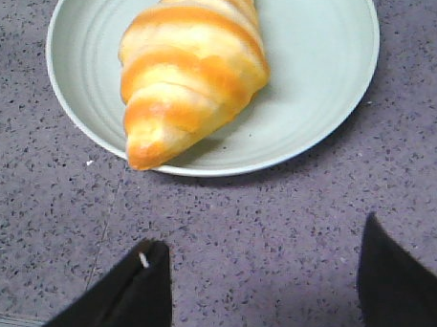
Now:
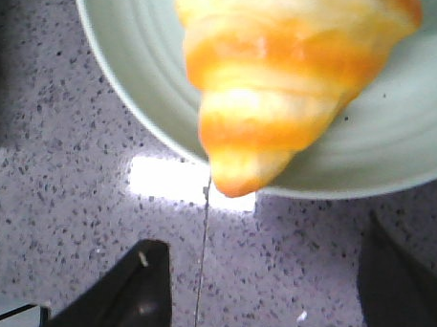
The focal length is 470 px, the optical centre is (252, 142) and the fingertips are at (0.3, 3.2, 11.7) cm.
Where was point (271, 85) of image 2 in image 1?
[178, 82]
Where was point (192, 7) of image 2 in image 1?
[132, 44]
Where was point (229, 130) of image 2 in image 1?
[146, 107]
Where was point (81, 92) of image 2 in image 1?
[22, 127]
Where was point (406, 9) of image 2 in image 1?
[259, 57]
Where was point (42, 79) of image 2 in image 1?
out of view
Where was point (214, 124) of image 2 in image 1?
[136, 106]
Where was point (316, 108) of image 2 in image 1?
[204, 102]
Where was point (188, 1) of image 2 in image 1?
[130, 41]
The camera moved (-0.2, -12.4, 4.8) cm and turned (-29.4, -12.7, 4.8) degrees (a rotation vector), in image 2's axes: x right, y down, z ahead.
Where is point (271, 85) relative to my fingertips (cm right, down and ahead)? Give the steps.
Same point in image 1: (178, 82)
Lens distortion: small
Corrected for the turn = (178, 82) rotated by (29.4, 12.7, -4.8) degrees = (263, -202)
Shift in y = -202 - 85 = -287 px
Pixels from centre = -202 - 142 = -344 px
Depth = (focal length * move down - pixels from centre * move ahead) / shift = (470 * (-12.4) - (-344) * 4.8) / (-287) = (-5828 - (-1651.2)) / (-287) = -4176.8 / (-287) = 14.6 cm
Right of the camera = (x - centre x) * depth / focal length = (271 - 252) * 14.6 / 470 = 0.6 cm
Down from the camera = (y - centre y) * depth / focal length = (85 - 142) * 14.6 / 470 = -1.8 cm
From the fingertips = (right, down, depth) - fingertips = (0.6, -1.8, 14.6) - (0.3, 3.2, 11.7) = (0.3, -5.0, 2.9) cm
Is that point where the fingertips would close? no
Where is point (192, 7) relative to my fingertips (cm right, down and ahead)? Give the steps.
Same point in image 1: (132, 44)
Lens distortion: small
Corrected for the turn = (132, 44) rotated by (29.4, 12.7, -4.8) degrees = (201, -248)
Shift in y = -248 - 7 = -255 px
Pixels from centre = -248 - 142 = -390 px
Depth = (focal length * move down - pixels from centre * move ahead) / shift = (470 * (-12.4) - (-390) * 4.8) / (-255) = (-5828 - (-1872)) / (-255) = -3956 / (-255) = 15.5 cm
Right of the camera = (x - centre x) * depth / focal length = (192 - 252) * 15.5 / 470 = -2.0 cm
Down from the camera = (y - centre y) * depth / focal length = (7 - 142) * 15.5 / 470 = -4.5 cm
From the fingertips = (right, down, depth) - fingertips = (-2.0, -4.5, 15.5) - (0.3, 3.2, 11.7) = (-2.3, -7.7, 3.8) cm
Is that point where the fingertips would close? no
